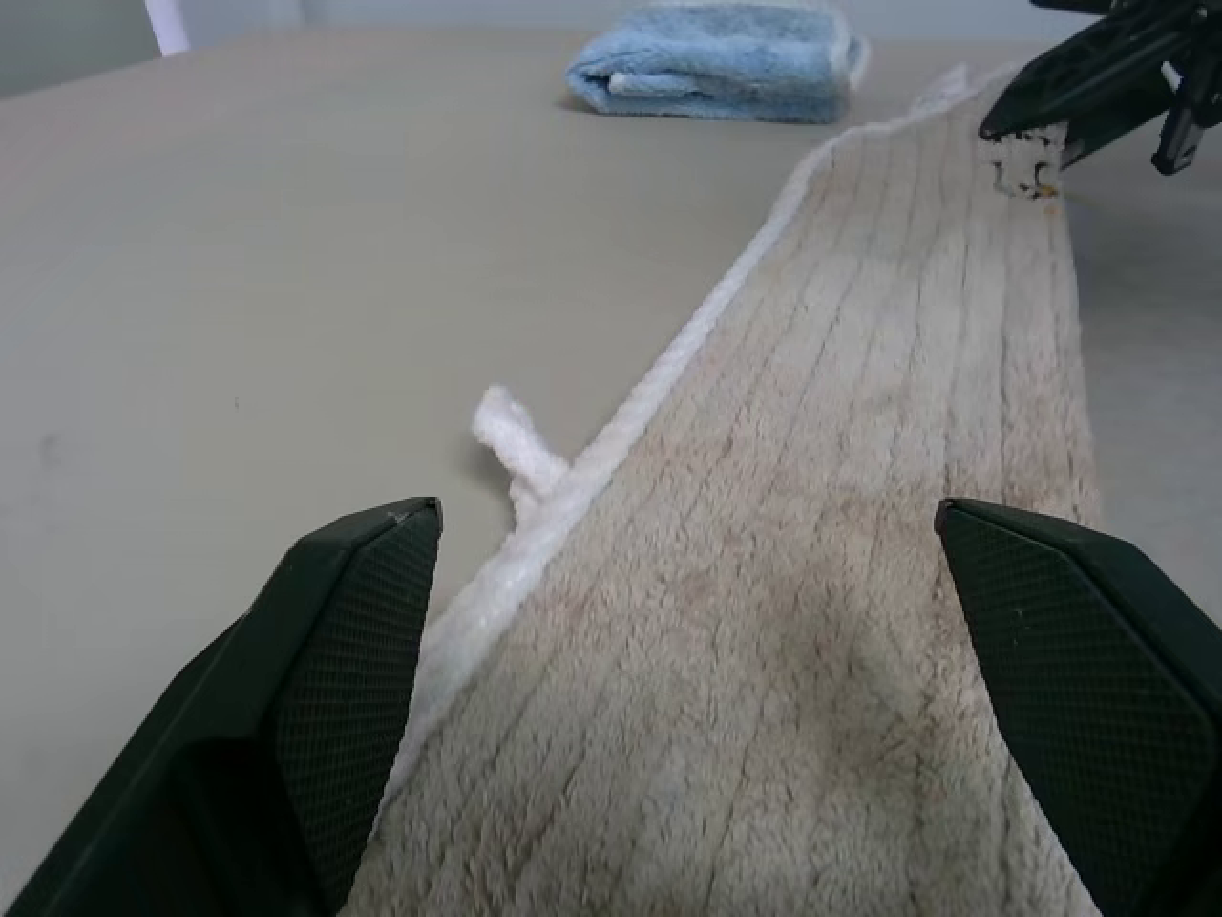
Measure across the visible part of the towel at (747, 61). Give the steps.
Real span ≈ 17.0 cm
Edges: (573, 61), (865, 61)
Apparent span = 865 - 573 = 292 px
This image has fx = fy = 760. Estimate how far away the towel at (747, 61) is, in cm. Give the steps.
Depth = focal length * real span / apparent span = 760 * 17.0 / 292 = 44.2 cm
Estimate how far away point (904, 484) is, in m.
0.169
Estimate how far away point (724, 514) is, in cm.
16.3
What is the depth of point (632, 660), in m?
0.136
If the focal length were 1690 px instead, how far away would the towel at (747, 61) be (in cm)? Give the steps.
Depth = focal length * real span / apparent span = 1690 * 17.0 / 292 = 98.4 cm
